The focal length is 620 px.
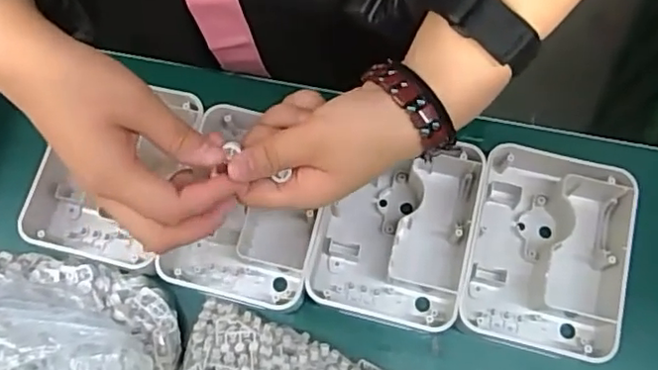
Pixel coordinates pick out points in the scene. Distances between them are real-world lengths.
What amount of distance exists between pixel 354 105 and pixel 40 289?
0.246m

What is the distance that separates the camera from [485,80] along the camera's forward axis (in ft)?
1.017

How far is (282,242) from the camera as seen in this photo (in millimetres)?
433

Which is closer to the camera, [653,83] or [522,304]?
[522,304]

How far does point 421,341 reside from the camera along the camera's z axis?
1.383 feet

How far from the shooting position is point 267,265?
0.426 m

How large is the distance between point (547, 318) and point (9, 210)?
0.406 m

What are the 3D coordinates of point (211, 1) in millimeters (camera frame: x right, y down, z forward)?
(-71, -111, 373)

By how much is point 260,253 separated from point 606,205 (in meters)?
0.243

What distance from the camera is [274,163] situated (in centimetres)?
30.9

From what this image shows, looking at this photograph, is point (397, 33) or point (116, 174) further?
point (397, 33)

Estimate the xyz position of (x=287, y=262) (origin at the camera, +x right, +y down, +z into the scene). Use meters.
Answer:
(-0.029, 0.054, 0.429)

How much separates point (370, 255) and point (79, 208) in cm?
21.2

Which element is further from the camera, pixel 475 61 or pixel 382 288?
pixel 382 288

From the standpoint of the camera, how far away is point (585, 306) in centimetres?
41.3

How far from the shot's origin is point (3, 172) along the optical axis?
47.9cm

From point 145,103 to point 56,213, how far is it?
0.638 ft

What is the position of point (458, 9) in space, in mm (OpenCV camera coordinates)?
(64, -87, 305)

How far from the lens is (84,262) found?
422 millimetres

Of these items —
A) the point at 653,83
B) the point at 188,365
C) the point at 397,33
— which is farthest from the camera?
the point at 653,83

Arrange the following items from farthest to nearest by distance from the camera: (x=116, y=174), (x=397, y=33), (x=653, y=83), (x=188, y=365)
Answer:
(x=653, y=83) → (x=188, y=365) → (x=397, y=33) → (x=116, y=174)

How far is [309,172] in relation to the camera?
12.62 inches

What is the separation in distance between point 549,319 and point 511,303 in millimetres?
26
